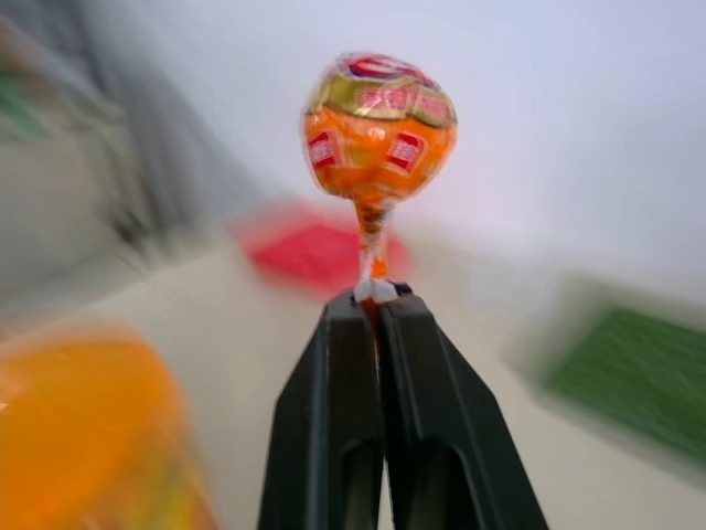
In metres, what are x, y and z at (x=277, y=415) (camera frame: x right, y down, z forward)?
(-0.010, 0.023, 0.066)

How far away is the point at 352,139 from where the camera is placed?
97 mm

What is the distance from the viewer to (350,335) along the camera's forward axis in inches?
2.89

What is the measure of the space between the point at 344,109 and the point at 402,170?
0.062ft

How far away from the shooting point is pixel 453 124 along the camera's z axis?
108 mm

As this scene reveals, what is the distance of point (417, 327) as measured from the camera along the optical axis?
0.076m

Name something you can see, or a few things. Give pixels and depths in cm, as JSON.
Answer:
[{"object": "orange-stick lollipop", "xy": [380, 123], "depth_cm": 9.6}]

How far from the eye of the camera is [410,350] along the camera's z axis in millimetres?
71

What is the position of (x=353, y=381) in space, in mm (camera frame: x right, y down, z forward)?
(1, 17, 64)

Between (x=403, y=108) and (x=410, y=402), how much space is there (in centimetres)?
6.5

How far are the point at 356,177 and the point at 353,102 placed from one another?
0.055ft

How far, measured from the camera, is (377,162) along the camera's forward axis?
98mm

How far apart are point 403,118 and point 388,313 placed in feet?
0.146

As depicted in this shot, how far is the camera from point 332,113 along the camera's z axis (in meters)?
0.099

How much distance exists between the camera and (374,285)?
9.5 cm
